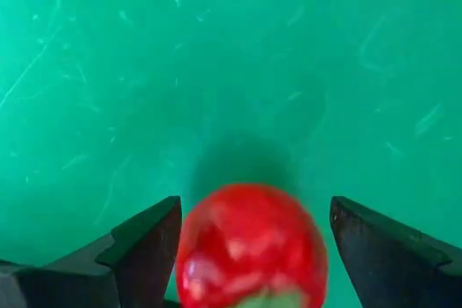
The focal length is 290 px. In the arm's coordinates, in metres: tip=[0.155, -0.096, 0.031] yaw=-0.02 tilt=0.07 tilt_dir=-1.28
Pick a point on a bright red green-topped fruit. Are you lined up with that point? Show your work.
Bright red green-topped fruit: pixel (249, 251)
Going straight down, the gripper lands at: (254, 183)
Offset right in the image: about -0.004 m
Offset up in the image: about -0.017 m
Image right, in the arm's axes = (cos(yaw), sin(yaw)) = (cos(-0.02), sin(-0.02)) = (1.000, -0.020)
Image up, in the arm's axes = (-sin(yaw), cos(yaw)) = (0.020, 1.000)
Move = offset right * image right + offset up * image up = -0.004 * (1.000, -0.020) + (-0.017) * (0.020, 1.000) = (-0.004, -0.017) m
Target = tip + move = (0.155, -0.096) + (-0.004, -0.017) = (0.151, -0.113) m
Distance to move = sqrt((-0.004)^2 + (-0.017)^2) = 0.017 m
Lined up (within 0.02 m)? 0.017 < 0.02, so yes
